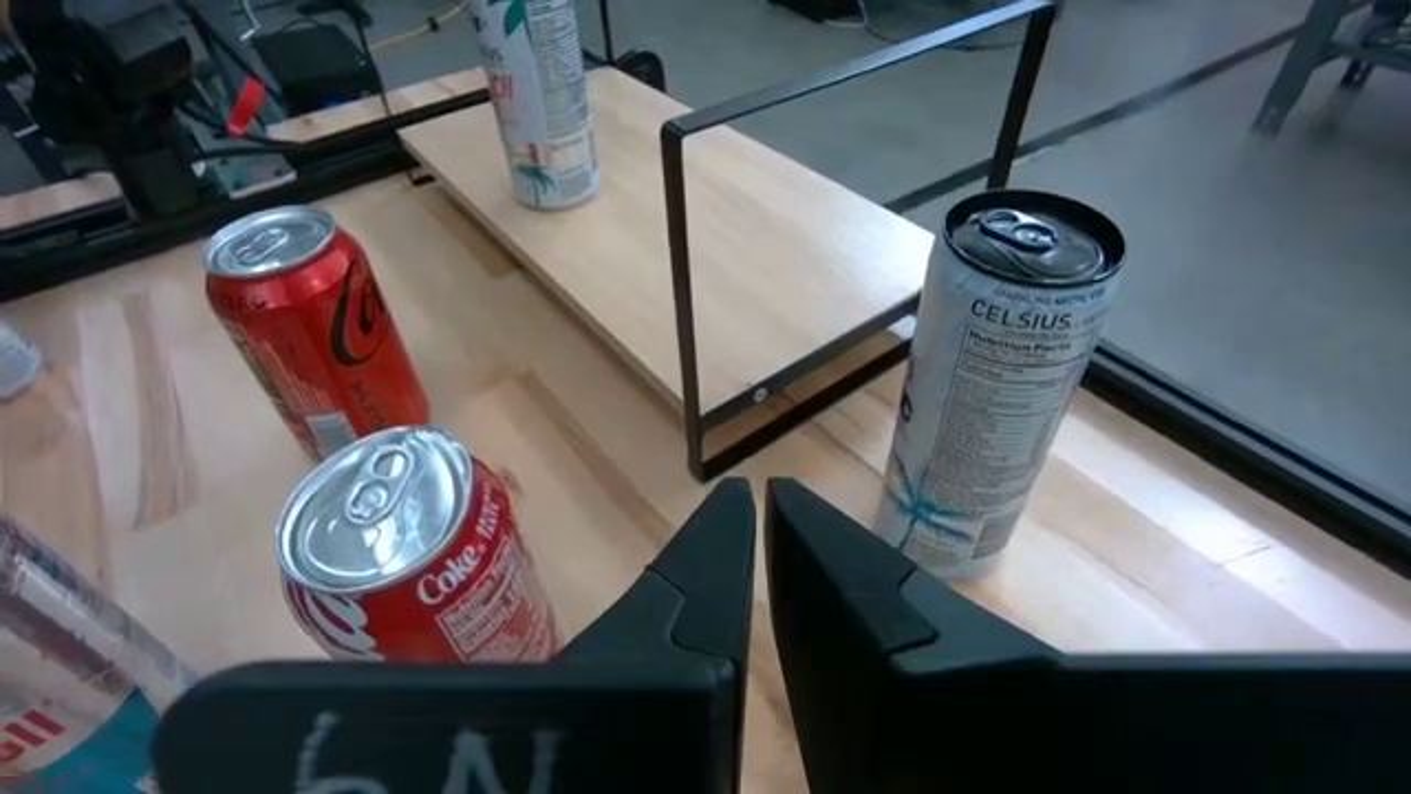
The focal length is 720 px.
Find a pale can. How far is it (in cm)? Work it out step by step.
Pixel: (1030, 250)
Opposite edges: (908, 360), (1067, 405)
Apparent size = sqrt((1067 - 908)**2 + (405 - 360)**2) = 165 px
Actual size ~ 5.3 cm
Distance from the camera = focal length * actual size / apparent size = 720 * 5.3 / 165 = 23.1 cm
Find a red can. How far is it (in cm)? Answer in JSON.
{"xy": [292, 285], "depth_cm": 29.1}
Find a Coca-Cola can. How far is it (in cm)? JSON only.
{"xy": [413, 587], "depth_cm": 18.5}
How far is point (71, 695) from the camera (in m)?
0.208
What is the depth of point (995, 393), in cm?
22.8
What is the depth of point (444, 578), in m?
0.190
